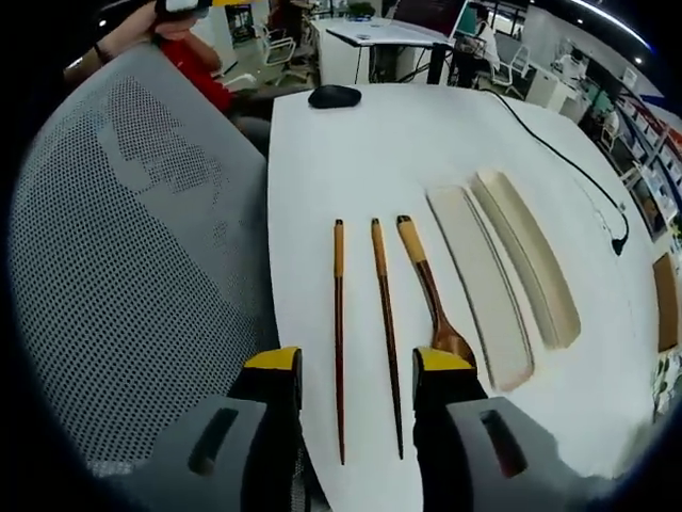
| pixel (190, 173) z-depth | 0.158 meters |
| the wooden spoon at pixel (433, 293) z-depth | 0.189 meters |
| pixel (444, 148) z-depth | 0.297 meters |
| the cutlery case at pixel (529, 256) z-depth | 0.197 meters |
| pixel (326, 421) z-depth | 0.145 meters |
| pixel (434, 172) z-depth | 0.272 meters |
